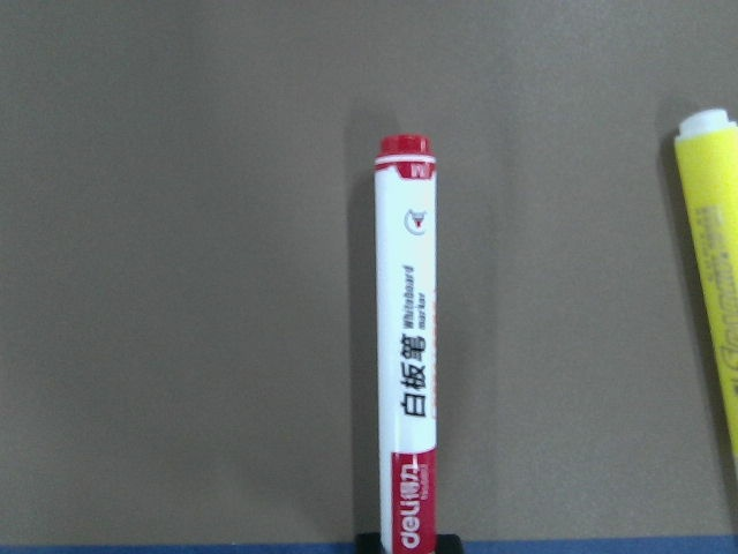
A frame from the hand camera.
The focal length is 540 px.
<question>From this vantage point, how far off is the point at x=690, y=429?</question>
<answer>~0.158 m.</answer>
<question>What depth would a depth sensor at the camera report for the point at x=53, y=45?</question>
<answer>~0.150 m.</answer>
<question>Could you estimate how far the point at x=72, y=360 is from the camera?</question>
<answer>~0.155 m.</answer>
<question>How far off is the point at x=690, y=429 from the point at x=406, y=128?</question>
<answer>~0.122 m.</answer>
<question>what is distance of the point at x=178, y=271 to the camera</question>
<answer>~0.154 m.</answer>
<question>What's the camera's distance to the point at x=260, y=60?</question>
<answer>~0.151 m.</answer>
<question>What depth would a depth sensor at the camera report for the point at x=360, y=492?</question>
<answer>~0.158 m.</answer>
